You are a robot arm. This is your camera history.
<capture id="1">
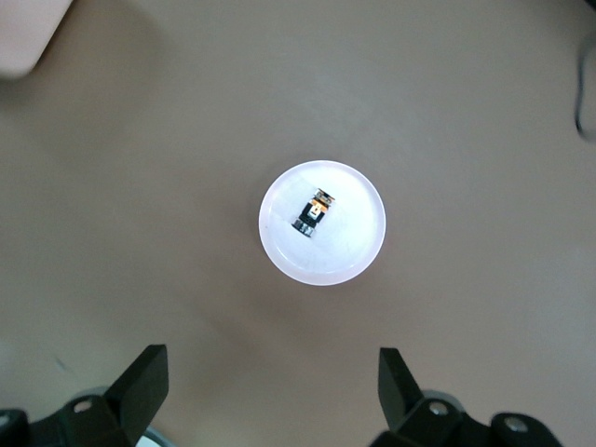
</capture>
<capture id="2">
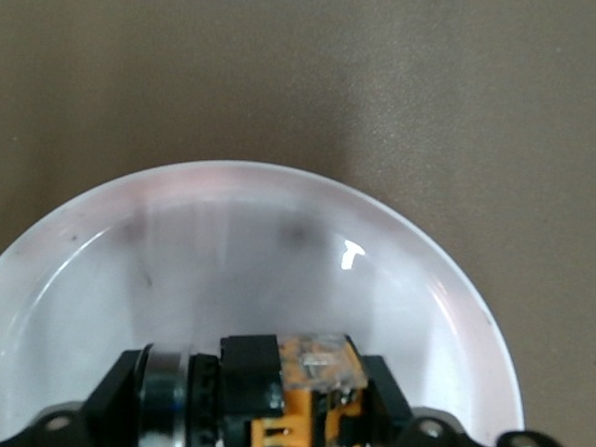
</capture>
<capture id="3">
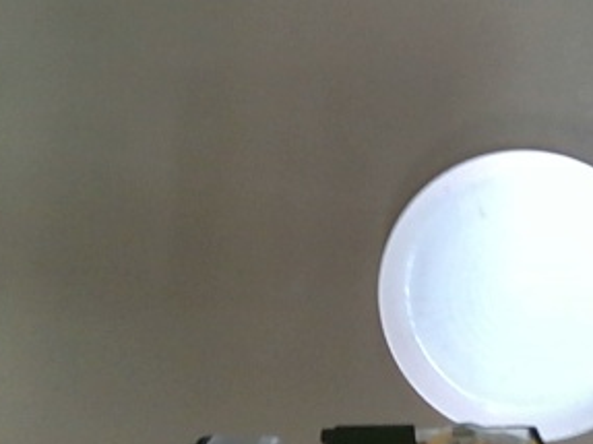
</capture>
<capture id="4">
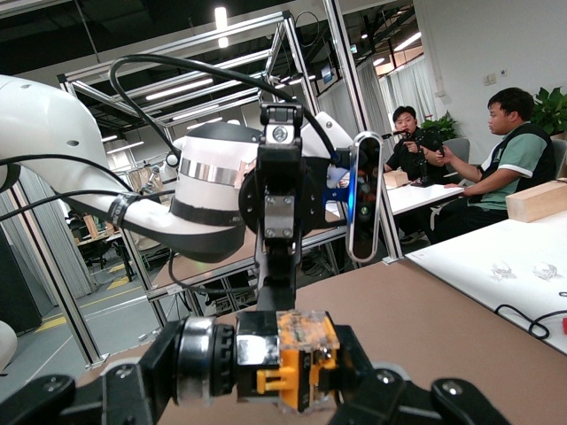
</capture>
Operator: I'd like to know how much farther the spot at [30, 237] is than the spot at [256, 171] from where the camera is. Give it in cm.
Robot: Estimated 80.9 cm.
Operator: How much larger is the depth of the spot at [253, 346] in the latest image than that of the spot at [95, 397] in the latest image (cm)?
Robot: The spot at [253, 346] in the latest image sits 2.8 cm further back.
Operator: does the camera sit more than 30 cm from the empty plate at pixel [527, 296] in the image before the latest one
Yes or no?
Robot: yes
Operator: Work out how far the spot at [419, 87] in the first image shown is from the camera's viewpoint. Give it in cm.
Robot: Estimated at 50.3 cm.
